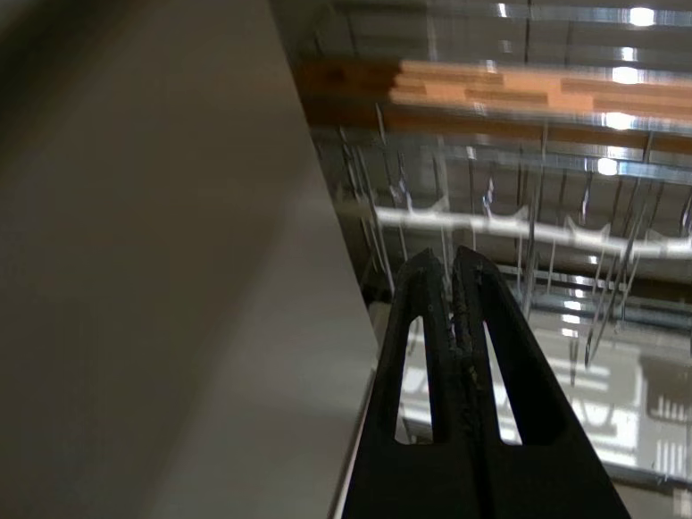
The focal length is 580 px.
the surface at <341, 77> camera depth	0.50 m
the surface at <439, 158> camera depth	0.50 m
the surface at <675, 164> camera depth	0.41 m
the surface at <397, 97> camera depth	0.47 m
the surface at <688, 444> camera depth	0.69 m
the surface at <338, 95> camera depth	0.49 m
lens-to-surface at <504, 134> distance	0.45 m
